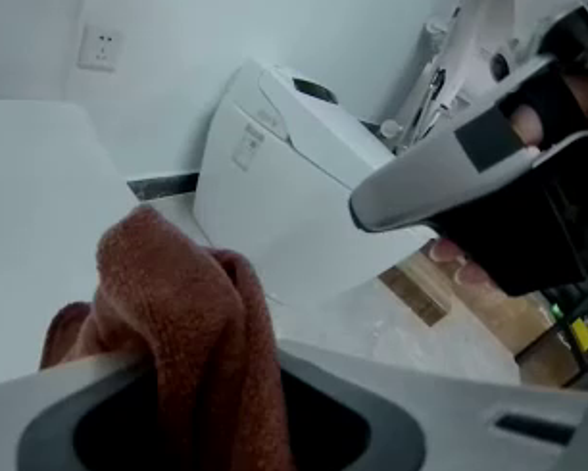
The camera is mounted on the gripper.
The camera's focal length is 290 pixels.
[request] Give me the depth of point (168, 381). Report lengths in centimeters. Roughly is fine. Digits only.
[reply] 7
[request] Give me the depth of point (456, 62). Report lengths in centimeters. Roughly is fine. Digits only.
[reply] 191
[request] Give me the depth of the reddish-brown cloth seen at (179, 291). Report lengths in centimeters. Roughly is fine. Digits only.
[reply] 8
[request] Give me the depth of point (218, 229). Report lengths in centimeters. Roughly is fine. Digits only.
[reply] 83
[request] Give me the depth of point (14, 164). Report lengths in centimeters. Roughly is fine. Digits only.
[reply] 16
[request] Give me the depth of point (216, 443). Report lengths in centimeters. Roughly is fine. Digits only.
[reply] 8
